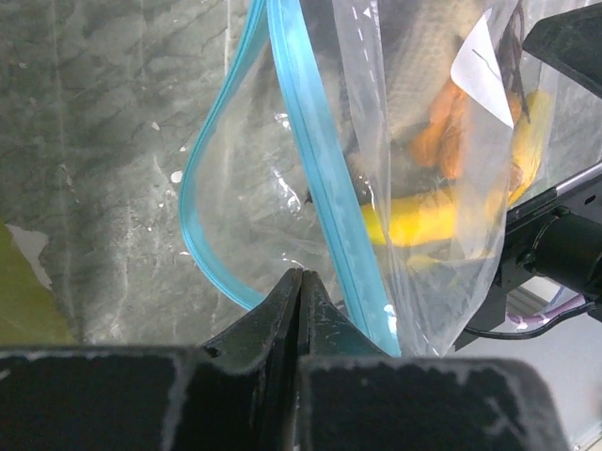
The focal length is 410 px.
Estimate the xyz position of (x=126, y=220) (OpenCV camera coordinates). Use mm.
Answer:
(-94, -3, 223)

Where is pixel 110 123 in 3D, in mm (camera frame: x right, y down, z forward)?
(-94, -50, 204)

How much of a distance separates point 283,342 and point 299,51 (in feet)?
0.262

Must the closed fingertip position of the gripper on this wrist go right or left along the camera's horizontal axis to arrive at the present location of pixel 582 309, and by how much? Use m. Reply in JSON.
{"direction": "right", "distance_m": 0.216}

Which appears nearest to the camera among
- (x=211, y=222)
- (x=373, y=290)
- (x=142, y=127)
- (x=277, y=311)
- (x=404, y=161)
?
(x=277, y=311)

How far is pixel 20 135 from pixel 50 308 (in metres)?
0.092

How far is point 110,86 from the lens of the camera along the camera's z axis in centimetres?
19.8

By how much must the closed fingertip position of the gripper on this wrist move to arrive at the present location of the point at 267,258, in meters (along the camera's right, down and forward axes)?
(-0.022, 0.004, 0.119)

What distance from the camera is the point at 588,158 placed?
1.216 ft

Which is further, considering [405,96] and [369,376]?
[405,96]

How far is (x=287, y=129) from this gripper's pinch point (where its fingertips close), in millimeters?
119

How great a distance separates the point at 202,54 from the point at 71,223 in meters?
0.109

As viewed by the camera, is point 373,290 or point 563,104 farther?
point 563,104

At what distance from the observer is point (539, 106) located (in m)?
0.285

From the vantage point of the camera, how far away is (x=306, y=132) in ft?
0.386

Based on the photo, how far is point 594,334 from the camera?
51.0cm

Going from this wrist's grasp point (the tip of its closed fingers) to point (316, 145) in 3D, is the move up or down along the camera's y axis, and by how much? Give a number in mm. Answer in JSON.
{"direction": "up", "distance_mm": 42}

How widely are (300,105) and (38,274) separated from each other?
178mm

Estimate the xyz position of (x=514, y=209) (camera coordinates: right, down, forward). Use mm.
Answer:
(188, -14, 349)

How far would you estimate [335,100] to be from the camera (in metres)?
0.230

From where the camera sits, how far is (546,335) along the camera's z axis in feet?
1.496

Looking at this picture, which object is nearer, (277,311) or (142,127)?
(277,311)

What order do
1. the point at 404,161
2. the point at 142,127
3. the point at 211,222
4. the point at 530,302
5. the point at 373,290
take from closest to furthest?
the point at 373,290
the point at 142,127
the point at 211,222
the point at 404,161
the point at 530,302

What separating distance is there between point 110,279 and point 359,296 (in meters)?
0.165

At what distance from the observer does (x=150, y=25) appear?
7.68 inches

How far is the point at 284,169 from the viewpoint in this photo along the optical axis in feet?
0.819
